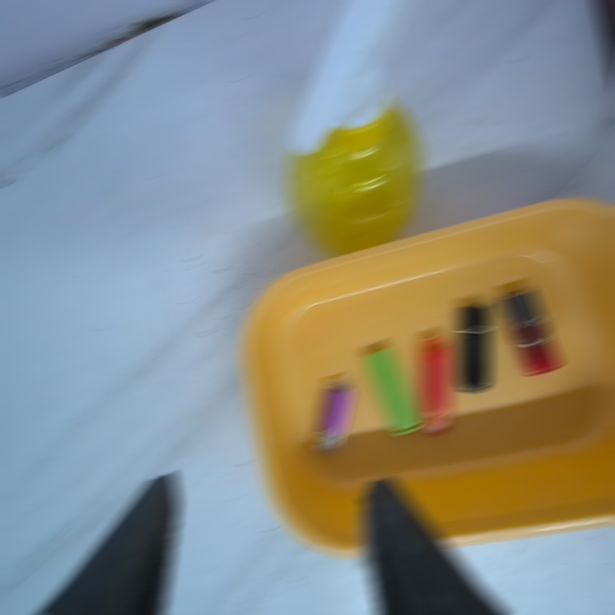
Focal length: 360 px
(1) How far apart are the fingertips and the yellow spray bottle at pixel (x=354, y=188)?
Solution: ~6.3 inches
